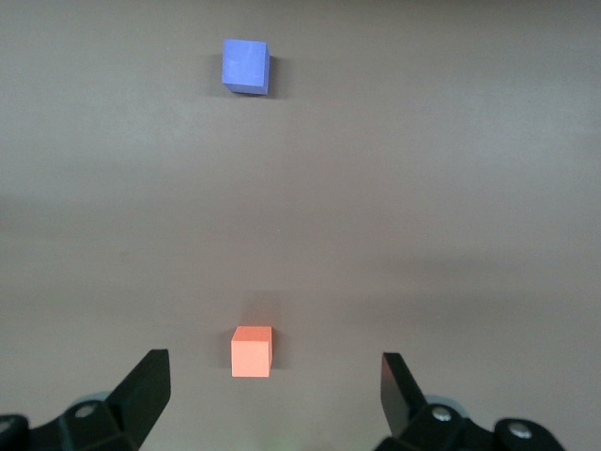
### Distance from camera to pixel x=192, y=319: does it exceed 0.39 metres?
Yes

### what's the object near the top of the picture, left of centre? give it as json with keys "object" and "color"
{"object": "block", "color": "blue"}

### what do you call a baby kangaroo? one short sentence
a baby kangaroo is called a joey.

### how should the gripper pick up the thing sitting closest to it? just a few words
grip opposite flat sides, gently

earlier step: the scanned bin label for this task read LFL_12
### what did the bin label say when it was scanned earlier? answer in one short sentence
the bin label read LFL_12.

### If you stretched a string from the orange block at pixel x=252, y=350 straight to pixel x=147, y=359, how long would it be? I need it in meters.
The 3D distance between the orange block at pixel x=252, y=350 and pixel x=147, y=359 comes to 0.464 metres.

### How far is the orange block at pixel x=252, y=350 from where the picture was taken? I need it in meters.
Relative to the camera, the orange block at pixel x=252, y=350 sits at a depth of 0.586 metres.

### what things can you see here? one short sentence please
there are two small blocks, one blue and one orange, on a plain grey surface, with two black gripper fingers at the bottom edge.

